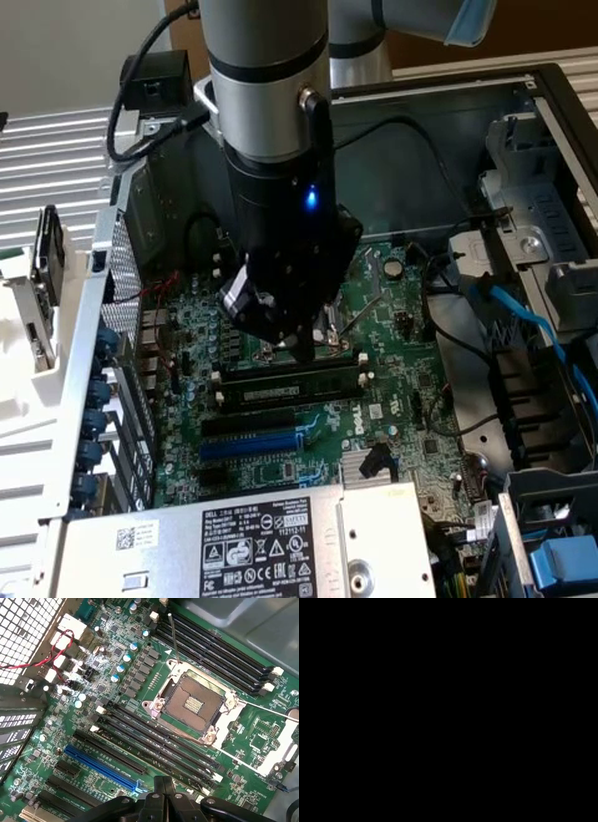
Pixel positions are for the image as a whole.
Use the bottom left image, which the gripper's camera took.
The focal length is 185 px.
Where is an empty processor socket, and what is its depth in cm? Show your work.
Position in the image: (194, 703)
Endpoints: (172, 692), (215, 716)
Size in pixels = √((215 - 172)² + (716 - 692)²) = 49 px
True size ≈ 5.7 cm
Distance from the camera = focal length × true size / size in pixels = 185 × 5.7 / 49 = 21.5 cm
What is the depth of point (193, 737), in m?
0.21
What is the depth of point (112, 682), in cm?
21.2
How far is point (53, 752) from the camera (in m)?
0.21
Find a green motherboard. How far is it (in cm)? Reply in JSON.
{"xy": [117, 687], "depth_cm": 21.2}
